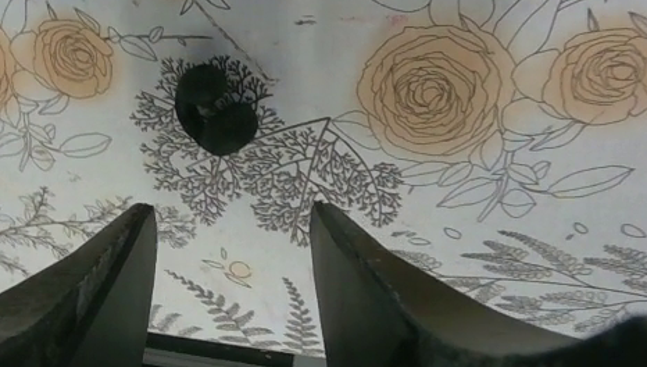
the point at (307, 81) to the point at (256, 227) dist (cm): 5.6
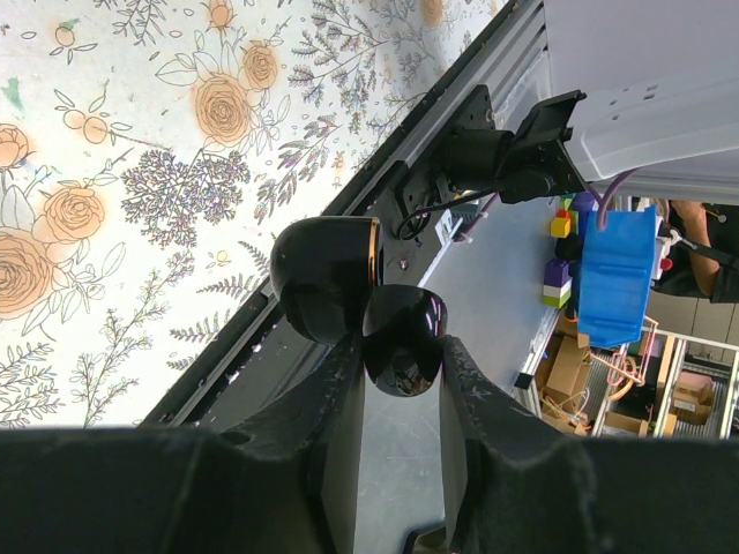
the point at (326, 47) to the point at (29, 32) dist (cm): 19.1
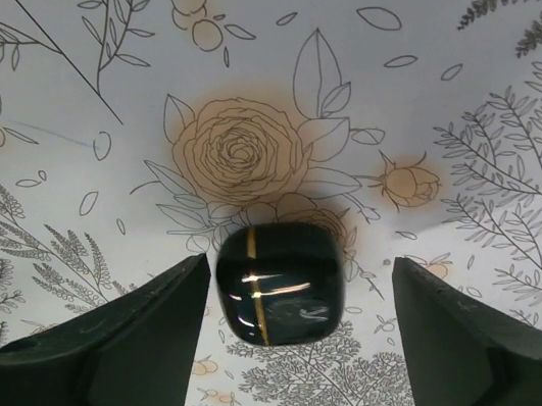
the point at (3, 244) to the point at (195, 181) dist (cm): 8.0
